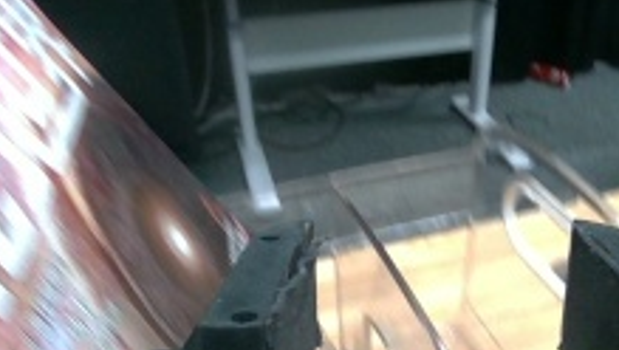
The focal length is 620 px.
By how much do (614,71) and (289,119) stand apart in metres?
1.287

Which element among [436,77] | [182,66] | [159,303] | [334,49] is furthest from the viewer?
[436,77]

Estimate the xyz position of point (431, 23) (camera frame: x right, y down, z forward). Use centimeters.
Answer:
(37.3, -45.5, 187.8)

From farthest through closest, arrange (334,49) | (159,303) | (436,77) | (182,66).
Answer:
1. (436,77)
2. (334,49)
3. (182,66)
4. (159,303)

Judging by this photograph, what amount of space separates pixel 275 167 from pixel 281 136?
19.2cm

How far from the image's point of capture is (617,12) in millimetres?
2242

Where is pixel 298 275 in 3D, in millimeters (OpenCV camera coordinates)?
(-1, 15, 89)

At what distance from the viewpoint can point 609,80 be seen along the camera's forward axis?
2240mm

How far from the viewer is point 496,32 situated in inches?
84.14

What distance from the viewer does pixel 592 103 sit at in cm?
209.1

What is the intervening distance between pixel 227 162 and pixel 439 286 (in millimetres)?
1482

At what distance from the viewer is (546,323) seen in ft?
1.208

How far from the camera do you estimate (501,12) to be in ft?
6.912

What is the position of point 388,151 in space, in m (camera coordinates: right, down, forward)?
(0.244, -0.070, 1.861)

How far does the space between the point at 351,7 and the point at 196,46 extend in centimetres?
46.3

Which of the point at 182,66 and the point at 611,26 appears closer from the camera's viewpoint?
the point at 182,66

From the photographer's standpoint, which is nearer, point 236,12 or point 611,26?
point 236,12

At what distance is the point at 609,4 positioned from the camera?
7.220ft

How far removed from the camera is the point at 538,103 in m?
2.106

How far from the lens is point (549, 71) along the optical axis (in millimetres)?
2245

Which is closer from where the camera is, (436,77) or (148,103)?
(148,103)

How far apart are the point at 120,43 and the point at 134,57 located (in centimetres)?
4.4

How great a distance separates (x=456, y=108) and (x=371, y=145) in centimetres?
36.1
